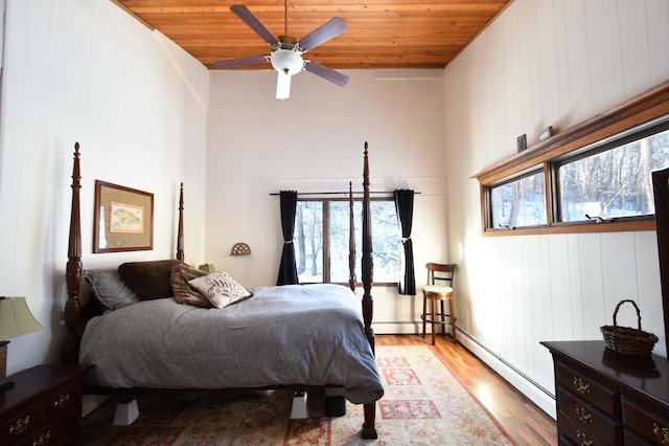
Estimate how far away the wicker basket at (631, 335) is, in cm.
141.4
